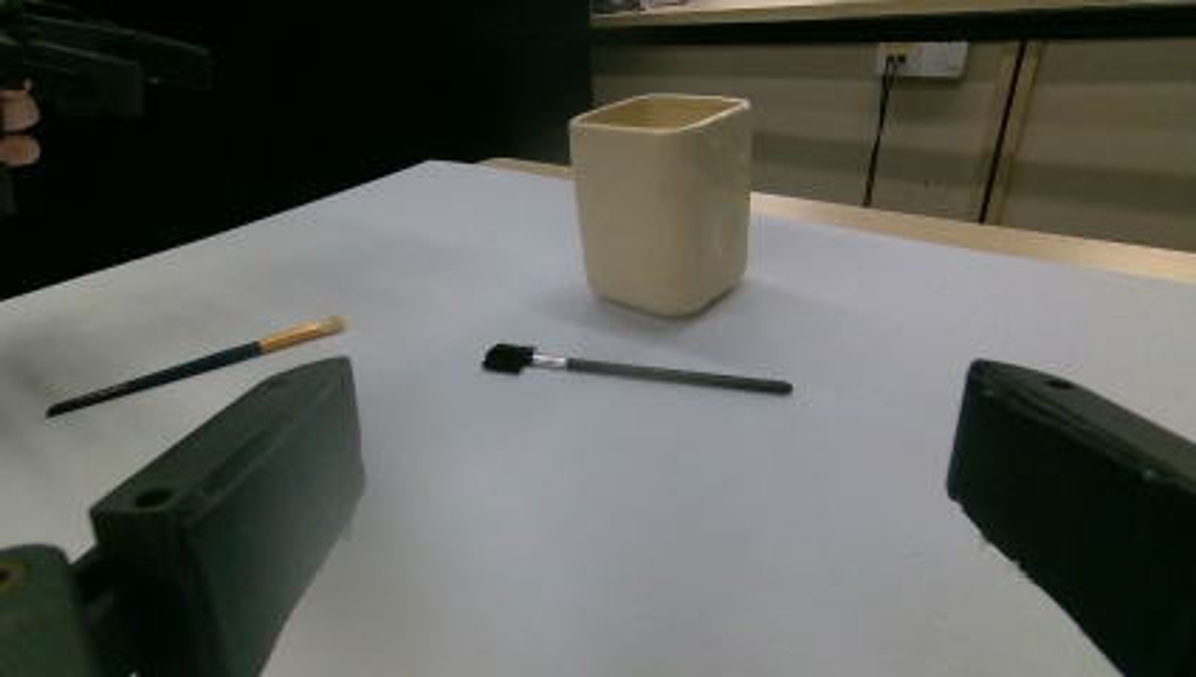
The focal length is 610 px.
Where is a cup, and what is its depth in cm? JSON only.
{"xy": [658, 204], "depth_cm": 31.6}
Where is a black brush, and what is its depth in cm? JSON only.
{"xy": [636, 370], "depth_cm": 31.4}
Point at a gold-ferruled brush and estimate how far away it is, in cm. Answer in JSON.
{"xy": [198, 365], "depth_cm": 36.0}
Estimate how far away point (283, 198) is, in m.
0.996
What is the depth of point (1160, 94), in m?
1.102
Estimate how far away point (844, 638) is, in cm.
18.6
